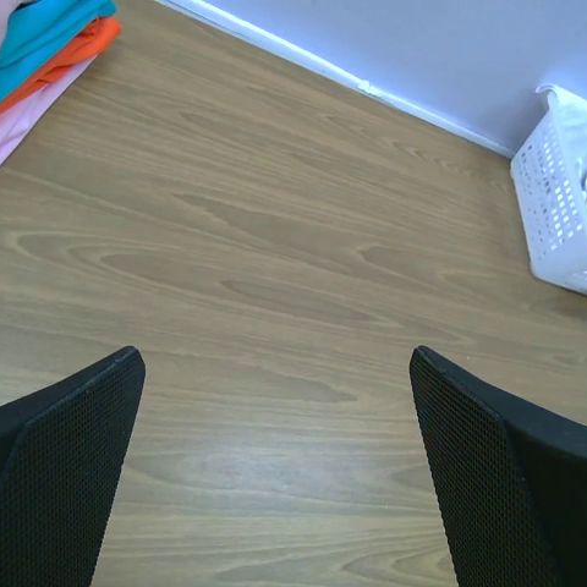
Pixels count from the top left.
Is the cloth seen at (44,25) positioned to the left or right of the gripper in this frame?
Answer: left
How far into the scene is the cloth seen at (44,25), counting from the camera? Write numbers in words.
Answer: thirty-four centimetres
